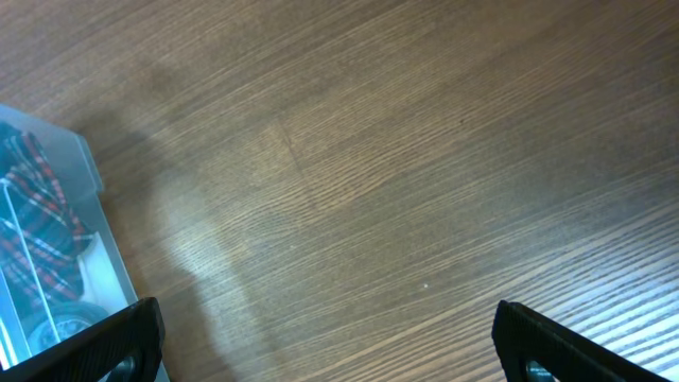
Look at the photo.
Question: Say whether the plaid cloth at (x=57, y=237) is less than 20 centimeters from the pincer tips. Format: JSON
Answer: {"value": false}

